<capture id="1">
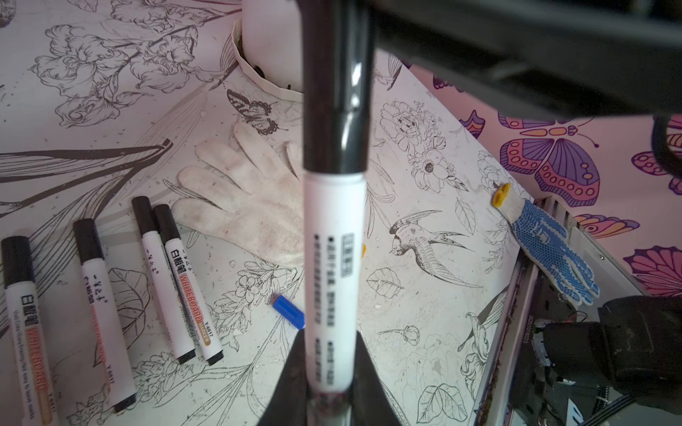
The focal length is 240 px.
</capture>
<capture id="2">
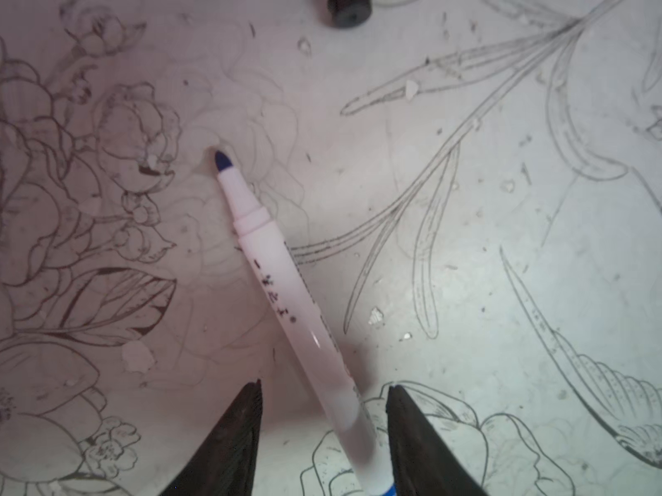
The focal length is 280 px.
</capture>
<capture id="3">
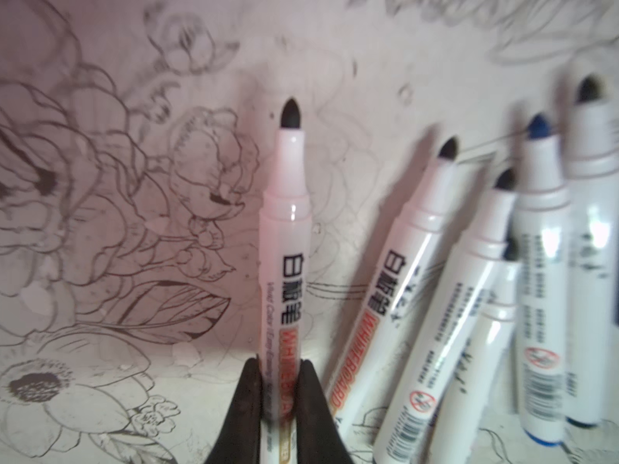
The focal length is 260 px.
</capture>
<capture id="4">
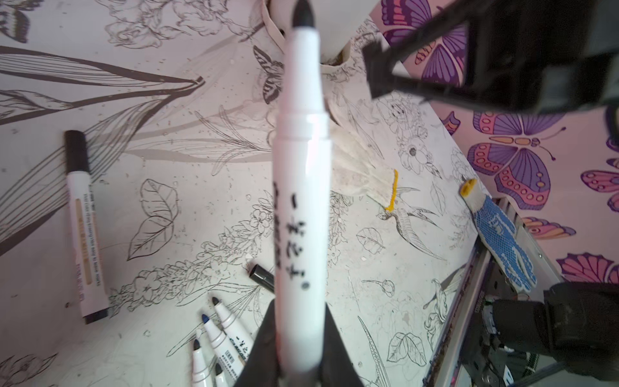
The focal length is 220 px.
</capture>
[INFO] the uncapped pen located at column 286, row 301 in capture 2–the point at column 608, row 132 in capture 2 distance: 5 in
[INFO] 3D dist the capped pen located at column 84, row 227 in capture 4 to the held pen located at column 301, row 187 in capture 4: 8 in
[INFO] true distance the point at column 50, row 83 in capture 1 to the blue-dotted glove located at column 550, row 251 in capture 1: 27 in
